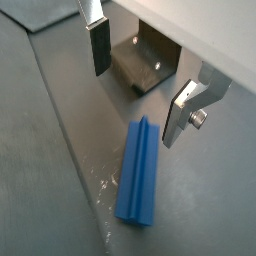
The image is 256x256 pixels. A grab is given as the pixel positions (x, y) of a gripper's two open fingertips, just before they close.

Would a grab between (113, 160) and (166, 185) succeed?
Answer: Yes

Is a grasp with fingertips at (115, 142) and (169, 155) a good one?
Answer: Yes

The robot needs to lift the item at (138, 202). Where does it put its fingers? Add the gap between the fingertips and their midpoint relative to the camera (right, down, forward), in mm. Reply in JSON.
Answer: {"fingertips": [[115, 167], [163, 178]], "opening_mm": 65, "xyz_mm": [19, 46, 213]}

